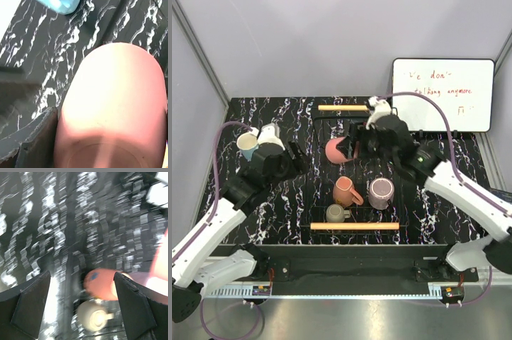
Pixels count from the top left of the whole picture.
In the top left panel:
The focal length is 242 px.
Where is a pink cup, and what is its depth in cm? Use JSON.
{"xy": [111, 122], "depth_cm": 11.2}
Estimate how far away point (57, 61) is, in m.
0.560
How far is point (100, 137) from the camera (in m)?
0.108
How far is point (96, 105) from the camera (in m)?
0.120
